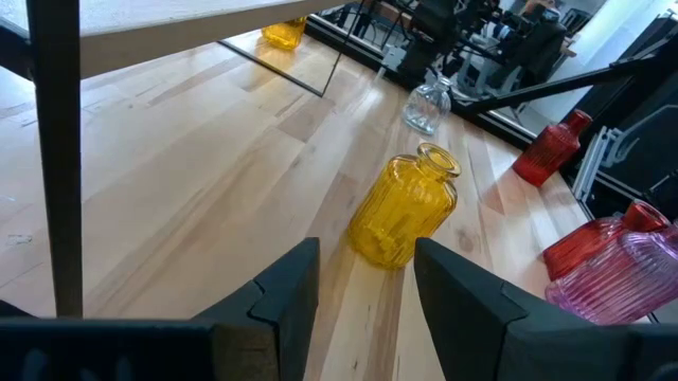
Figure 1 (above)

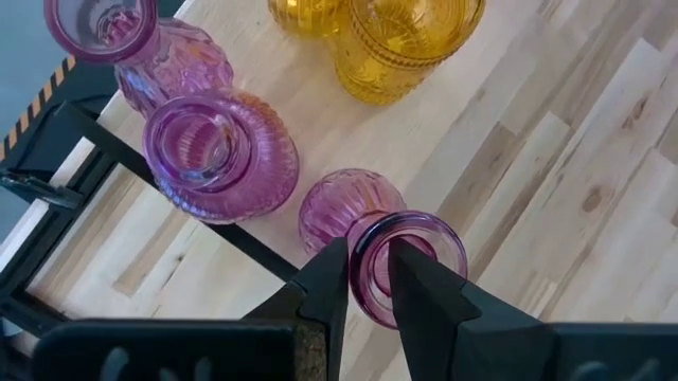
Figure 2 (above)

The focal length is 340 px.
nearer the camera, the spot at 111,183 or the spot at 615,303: The spot at 111,183
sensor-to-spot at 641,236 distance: 42.1cm
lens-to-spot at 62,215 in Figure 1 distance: 9.5cm
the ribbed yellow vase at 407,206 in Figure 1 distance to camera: 25.0cm
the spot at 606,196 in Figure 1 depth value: 69.5cm
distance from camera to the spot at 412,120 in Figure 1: 54.1cm
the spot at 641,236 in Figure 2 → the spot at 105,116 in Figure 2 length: 57.3cm
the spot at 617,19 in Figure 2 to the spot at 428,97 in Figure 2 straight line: 35.7cm
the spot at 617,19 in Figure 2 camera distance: 41.7cm
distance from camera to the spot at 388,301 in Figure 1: 25.6cm
